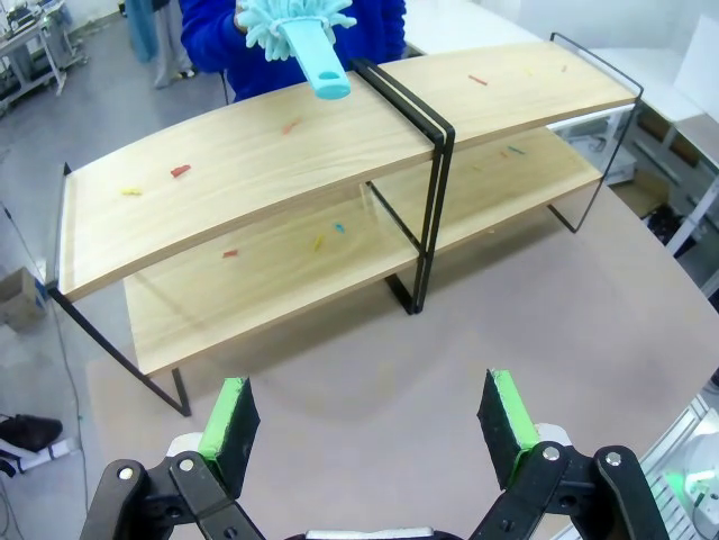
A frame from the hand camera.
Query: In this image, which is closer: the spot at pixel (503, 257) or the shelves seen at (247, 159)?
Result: The shelves seen at (247, 159) is in front.
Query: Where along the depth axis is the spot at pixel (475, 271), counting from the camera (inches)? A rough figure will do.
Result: About 28 inches.
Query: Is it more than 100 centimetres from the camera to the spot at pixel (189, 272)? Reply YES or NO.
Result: NO
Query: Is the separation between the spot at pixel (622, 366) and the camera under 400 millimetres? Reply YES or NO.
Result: NO
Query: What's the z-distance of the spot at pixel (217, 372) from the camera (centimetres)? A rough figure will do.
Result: The camera is 62 centimetres from the spot at pixel (217, 372).
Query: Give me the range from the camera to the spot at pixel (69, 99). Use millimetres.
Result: About 2841 millimetres from the camera.
